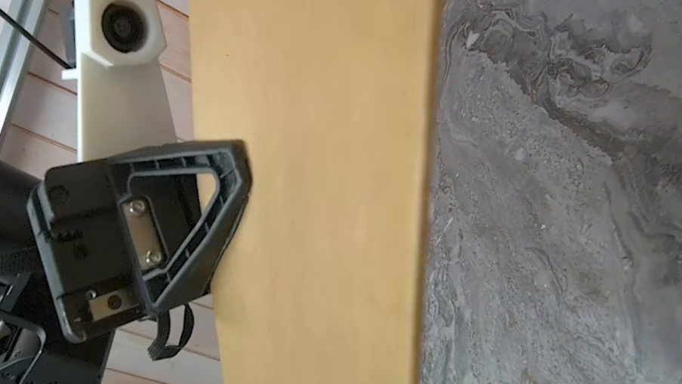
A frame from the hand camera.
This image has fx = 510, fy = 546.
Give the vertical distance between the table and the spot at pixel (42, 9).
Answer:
approximately 0.411 m
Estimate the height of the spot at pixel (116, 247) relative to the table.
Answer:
approximately 0.268 m
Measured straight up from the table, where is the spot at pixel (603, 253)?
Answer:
approximately 0.000 m
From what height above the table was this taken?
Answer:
approximately 0.276 m
